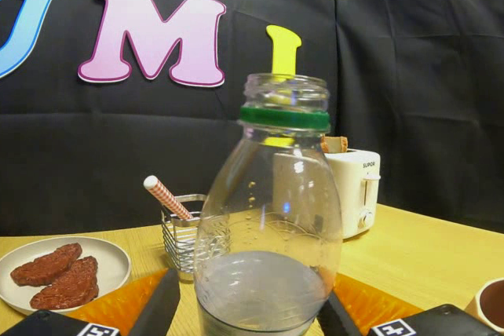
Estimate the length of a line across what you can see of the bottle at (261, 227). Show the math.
Actual size ≈ 5.4 cm
Opposite edges: (199, 223), (341, 233)
Apparent size = √((341 - 199)² + (233 - 223)²) = 142 px
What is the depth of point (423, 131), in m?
0.763
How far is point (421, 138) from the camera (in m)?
0.771
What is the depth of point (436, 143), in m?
0.732
